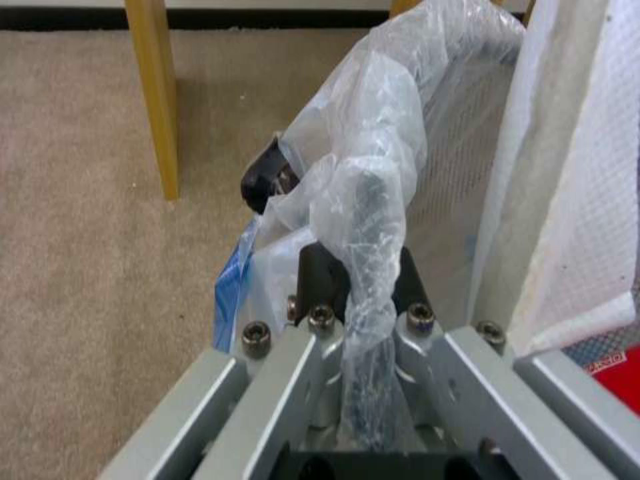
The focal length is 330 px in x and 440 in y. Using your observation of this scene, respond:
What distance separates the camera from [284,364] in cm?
8.1

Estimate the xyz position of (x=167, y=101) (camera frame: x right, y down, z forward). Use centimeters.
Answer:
(-28.8, -19.6, 61.8)

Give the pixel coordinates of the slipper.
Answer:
(587, 187)

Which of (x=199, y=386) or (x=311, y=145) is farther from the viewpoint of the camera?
(x=311, y=145)

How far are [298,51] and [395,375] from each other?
108.9 centimetres

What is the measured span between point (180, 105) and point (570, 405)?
89.4 cm

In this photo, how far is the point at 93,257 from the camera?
538mm

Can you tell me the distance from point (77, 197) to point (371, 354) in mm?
700

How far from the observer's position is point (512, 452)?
2.64 inches

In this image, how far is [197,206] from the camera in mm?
625

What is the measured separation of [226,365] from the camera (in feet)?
0.270

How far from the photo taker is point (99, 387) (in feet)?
1.382

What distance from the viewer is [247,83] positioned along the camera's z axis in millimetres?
913

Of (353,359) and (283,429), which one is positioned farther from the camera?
(353,359)

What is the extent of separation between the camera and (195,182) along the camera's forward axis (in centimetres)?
66.4

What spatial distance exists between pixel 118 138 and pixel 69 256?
0.873 ft

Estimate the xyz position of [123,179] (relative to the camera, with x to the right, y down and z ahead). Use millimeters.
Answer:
(-391, -89, 649)

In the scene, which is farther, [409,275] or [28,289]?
[28,289]
